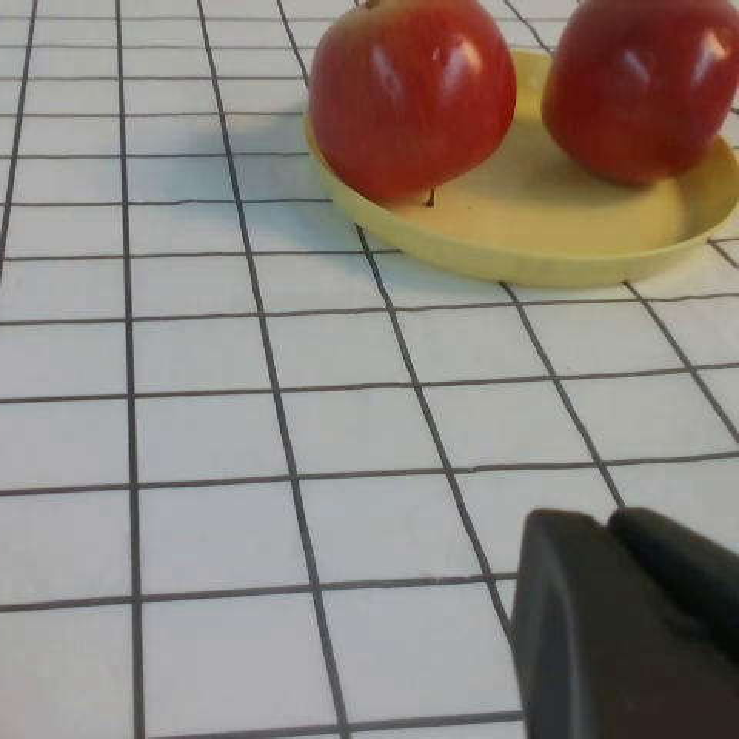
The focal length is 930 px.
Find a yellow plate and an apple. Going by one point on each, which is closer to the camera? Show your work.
Yellow plate: at (528, 219), depth ≈ 38.5 cm
Apple: at (411, 88), depth ≈ 33.9 cm
Depths: 33.9 < 38.5
Answer: apple
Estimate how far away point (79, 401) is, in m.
0.30
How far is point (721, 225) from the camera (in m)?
0.35
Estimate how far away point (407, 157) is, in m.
0.35
